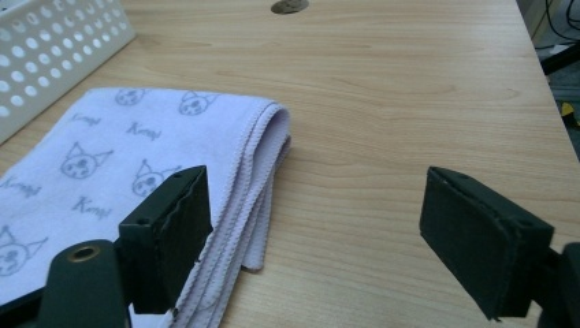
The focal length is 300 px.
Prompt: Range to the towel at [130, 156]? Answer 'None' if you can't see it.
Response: approx. 18.4 centimeters

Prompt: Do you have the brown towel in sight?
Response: no

